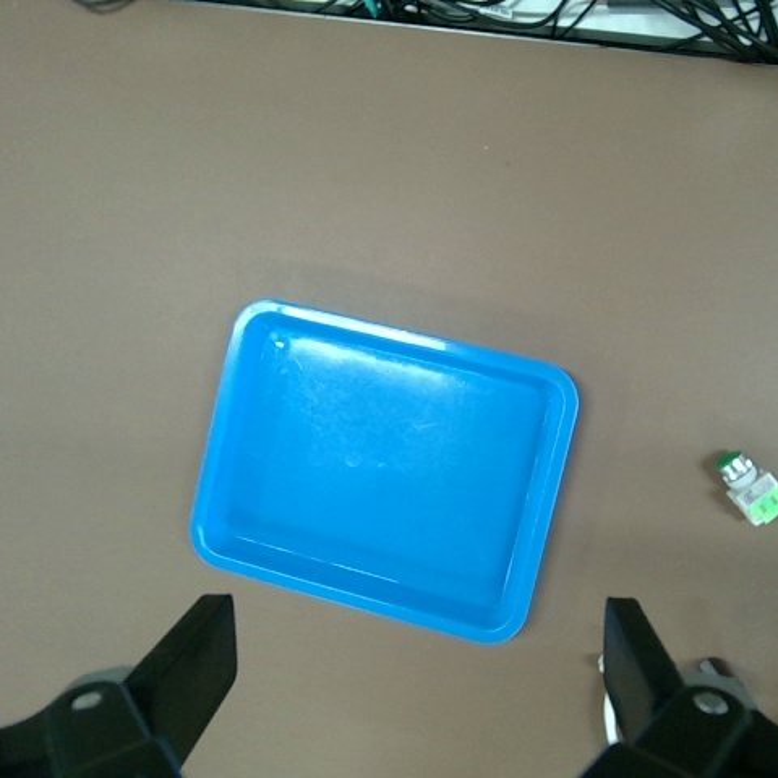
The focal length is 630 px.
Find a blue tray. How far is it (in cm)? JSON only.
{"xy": [383, 465], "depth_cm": 61.2}
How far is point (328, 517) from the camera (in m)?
0.618
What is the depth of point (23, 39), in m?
0.646
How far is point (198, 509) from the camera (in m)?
0.606
